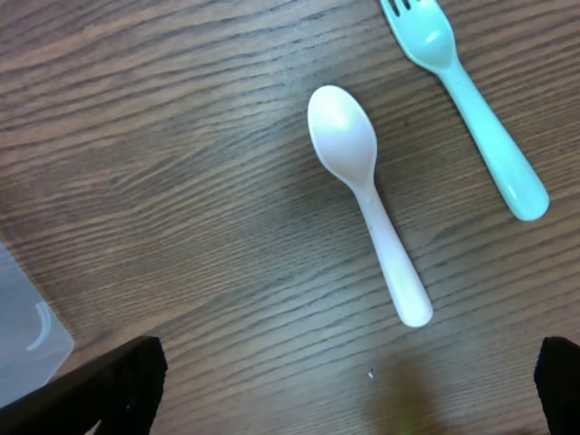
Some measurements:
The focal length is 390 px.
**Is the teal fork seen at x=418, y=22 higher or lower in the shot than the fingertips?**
Higher.

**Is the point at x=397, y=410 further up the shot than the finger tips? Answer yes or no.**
No.

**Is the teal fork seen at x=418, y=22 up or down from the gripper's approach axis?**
Up.

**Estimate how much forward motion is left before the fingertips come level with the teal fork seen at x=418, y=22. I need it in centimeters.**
14.0 centimeters.

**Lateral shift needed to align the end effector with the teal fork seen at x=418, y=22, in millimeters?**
Right: 35 millimeters.

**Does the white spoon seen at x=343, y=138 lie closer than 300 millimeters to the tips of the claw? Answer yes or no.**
Yes.

